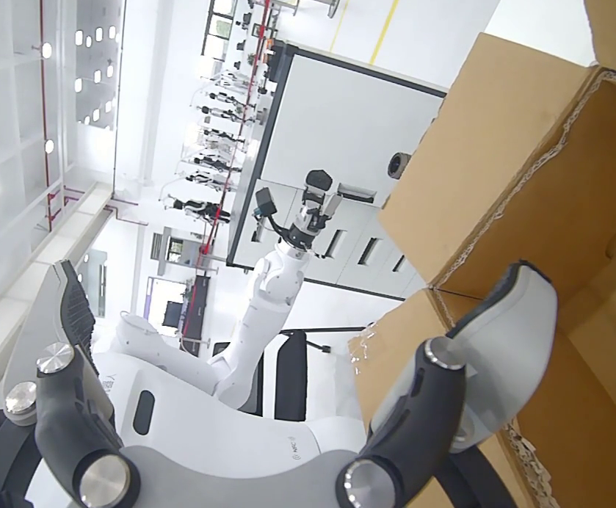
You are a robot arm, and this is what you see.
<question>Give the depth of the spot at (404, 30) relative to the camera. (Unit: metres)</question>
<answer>Its depth is about 2.11 metres.</answer>
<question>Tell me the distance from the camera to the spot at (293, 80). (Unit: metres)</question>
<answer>0.88 metres.</answer>
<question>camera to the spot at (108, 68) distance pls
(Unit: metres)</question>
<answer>I'd estimate 4.66 metres.</answer>
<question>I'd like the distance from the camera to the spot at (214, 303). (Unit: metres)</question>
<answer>Estimated at 4.85 metres.</answer>
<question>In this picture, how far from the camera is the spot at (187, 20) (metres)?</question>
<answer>It's about 4.47 metres away.</answer>
